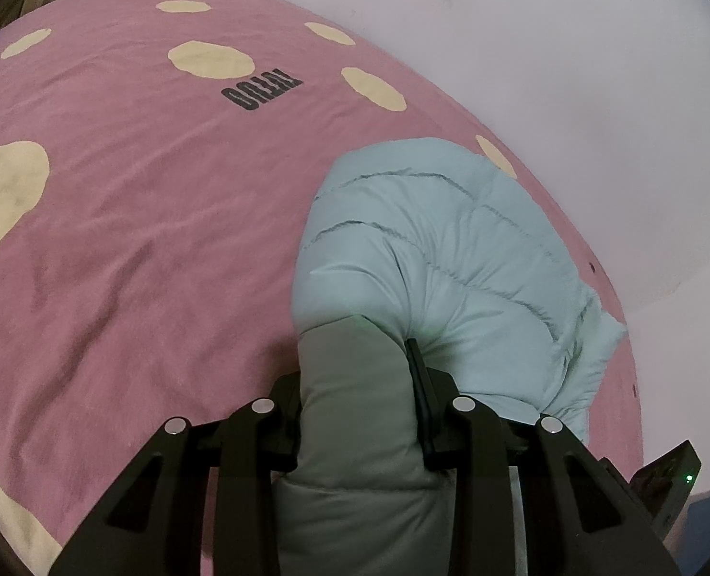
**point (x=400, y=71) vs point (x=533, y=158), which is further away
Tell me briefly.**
Between point (x=400, y=71) and point (x=533, y=158), the object deeper in the scene is point (x=533, y=158).

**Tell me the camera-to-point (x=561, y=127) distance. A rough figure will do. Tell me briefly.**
Relative to the camera, point (x=561, y=127) sits at a depth of 483 mm.

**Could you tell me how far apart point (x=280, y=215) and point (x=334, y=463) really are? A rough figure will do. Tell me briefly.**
Straight-line distance, point (x=280, y=215) to point (x=334, y=463): 155 mm.

